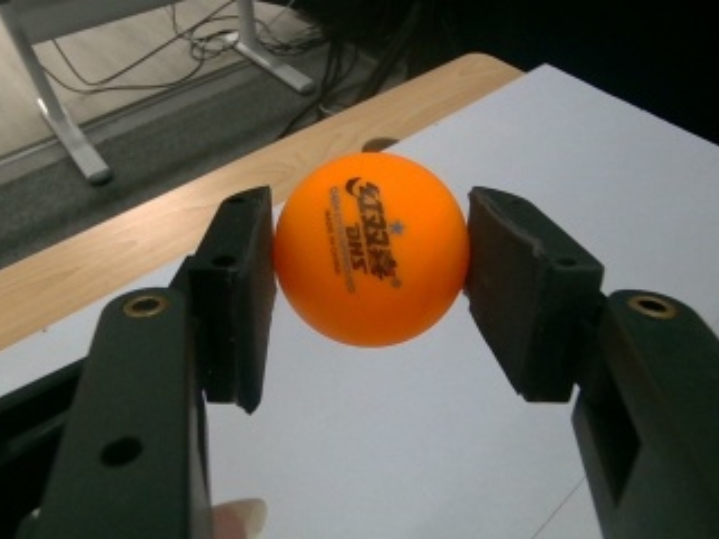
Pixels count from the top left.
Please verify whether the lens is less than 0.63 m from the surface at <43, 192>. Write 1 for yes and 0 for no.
0
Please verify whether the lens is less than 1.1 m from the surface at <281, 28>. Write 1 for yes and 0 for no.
0
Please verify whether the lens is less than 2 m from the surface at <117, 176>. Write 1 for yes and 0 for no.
1
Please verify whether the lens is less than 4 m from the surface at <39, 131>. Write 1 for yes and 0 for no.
1
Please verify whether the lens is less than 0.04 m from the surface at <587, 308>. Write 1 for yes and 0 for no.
0
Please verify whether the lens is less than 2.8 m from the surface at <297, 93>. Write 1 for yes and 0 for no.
1
